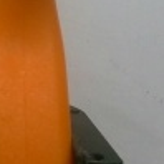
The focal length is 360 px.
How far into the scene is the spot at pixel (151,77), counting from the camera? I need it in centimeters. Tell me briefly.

The camera is 24.0 cm from the spot at pixel (151,77).

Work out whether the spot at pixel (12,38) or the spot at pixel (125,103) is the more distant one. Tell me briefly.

I'd go with the spot at pixel (125,103).

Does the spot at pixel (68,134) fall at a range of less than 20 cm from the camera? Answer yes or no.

yes

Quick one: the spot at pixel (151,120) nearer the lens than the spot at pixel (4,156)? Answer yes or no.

no

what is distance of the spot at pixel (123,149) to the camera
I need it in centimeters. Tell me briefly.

Close to 20.4 cm.

